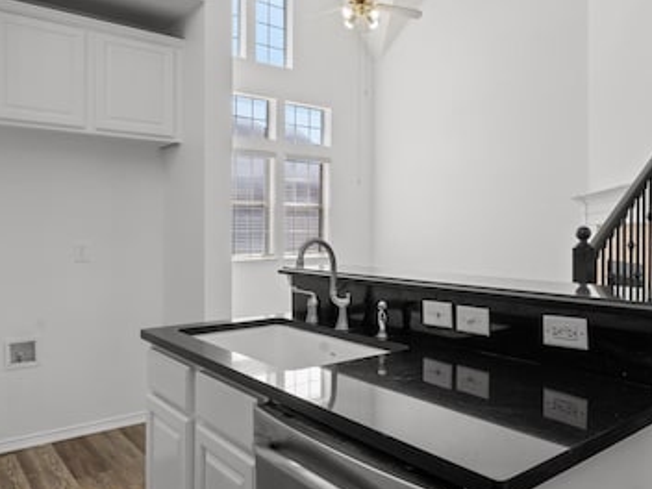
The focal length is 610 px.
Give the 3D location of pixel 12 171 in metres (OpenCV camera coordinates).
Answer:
(-1.86, -0.45, 3.85)

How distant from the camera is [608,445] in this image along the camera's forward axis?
115 centimetres

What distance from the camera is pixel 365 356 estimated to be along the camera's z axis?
198 centimetres

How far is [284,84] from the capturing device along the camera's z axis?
7.43 metres

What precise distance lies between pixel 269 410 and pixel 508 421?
62cm

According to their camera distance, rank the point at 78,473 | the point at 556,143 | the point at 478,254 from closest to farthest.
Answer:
the point at 78,473, the point at 556,143, the point at 478,254

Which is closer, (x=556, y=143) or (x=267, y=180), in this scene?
(x=556, y=143)

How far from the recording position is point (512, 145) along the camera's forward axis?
627cm

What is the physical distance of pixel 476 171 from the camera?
6.75 metres

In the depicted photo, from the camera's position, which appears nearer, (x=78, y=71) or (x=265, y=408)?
(x=265, y=408)

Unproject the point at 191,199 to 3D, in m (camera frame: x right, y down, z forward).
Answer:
(-0.85, -0.30, 4.03)

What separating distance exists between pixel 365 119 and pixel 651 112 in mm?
4242

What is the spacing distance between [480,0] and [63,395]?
555 cm

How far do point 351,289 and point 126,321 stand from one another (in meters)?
2.51

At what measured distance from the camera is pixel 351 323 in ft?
7.56

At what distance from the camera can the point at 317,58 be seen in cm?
770

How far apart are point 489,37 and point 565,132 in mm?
1547

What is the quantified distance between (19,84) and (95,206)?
3.07 ft

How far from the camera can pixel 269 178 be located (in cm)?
750

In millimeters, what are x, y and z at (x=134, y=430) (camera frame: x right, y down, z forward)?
(-1226, 1201, 4239)

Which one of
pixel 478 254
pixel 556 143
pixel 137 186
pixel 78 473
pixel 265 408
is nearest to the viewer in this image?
pixel 265 408

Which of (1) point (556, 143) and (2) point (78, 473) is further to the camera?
(1) point (556, 143)

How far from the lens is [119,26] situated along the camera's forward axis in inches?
148
